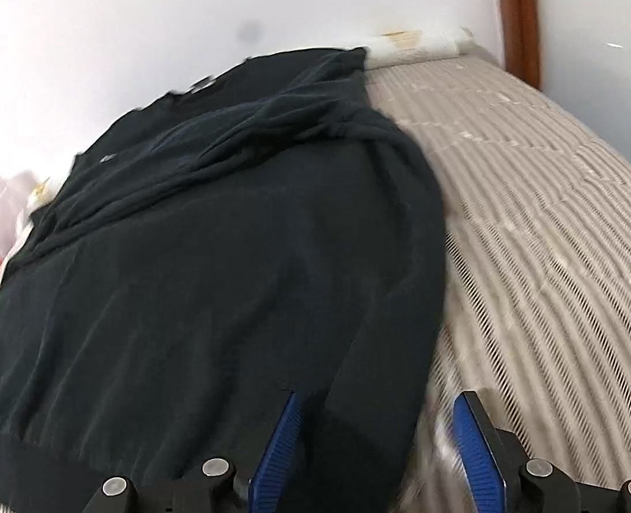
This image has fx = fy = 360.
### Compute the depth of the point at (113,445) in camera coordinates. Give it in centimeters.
13.6cm.

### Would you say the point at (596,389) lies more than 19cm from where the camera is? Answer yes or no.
No.

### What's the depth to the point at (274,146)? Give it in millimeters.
284mm.

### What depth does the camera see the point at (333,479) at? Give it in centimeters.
10.1cm.

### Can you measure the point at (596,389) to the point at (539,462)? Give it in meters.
0.064m.

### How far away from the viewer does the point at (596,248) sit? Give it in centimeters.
14.3cm.

